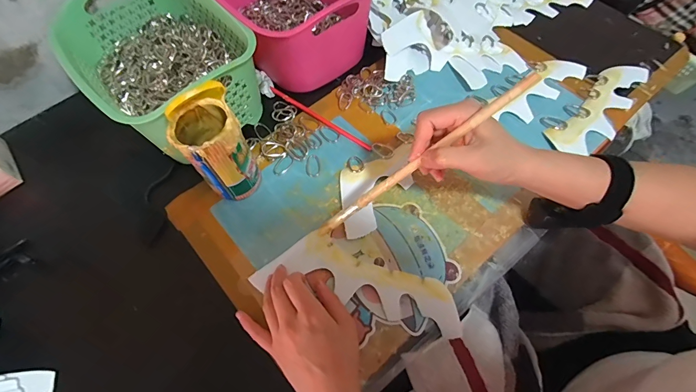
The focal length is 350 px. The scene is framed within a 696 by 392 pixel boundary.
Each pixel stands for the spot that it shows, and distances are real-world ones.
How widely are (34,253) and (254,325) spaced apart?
0.315 m

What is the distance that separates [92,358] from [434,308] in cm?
37.6

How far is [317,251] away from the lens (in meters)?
0.414

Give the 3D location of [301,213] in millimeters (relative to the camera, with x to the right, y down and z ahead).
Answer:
(-59, 22, 445)

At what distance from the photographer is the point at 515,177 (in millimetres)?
337

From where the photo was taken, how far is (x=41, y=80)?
51.8cm

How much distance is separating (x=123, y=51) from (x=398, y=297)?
0.521 meters

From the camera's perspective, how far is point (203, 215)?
450 millimetres

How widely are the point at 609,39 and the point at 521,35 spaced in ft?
0.441

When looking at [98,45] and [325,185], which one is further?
[98,45]

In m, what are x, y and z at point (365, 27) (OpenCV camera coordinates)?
(0.026, -0.254, 0.530)

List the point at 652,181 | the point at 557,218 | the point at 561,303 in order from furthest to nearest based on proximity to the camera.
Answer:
the point at 561,303
the point at 557,218
the point at 652,181

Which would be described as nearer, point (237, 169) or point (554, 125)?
point (237, 169)

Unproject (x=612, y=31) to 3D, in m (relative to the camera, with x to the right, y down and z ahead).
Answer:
(0.426, -0.264, 0.568)

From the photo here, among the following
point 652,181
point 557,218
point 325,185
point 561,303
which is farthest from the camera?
point 561,303

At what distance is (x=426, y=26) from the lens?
538mm

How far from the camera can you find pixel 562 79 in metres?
0.533

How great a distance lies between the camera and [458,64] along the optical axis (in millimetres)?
540

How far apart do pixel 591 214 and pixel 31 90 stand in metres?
0.754

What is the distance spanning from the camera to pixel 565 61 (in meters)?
0.528

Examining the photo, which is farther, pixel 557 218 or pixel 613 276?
pixel 613 276

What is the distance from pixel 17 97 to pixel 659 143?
1.562m

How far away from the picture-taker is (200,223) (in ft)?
1.464
